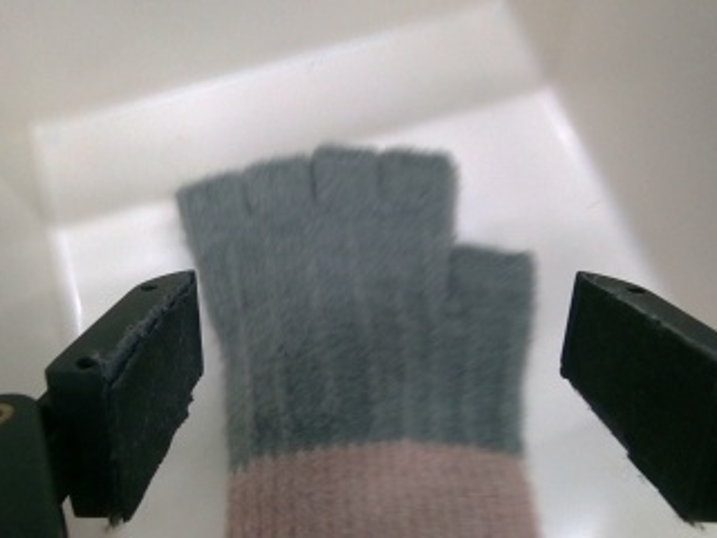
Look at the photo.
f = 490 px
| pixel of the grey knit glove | [359, 326] |
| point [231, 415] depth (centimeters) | 16.3 |
